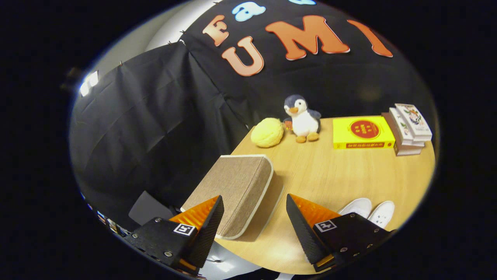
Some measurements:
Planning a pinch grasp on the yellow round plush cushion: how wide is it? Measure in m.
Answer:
0.15
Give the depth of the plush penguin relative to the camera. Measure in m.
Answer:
0.55
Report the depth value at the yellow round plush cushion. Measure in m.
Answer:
0.62
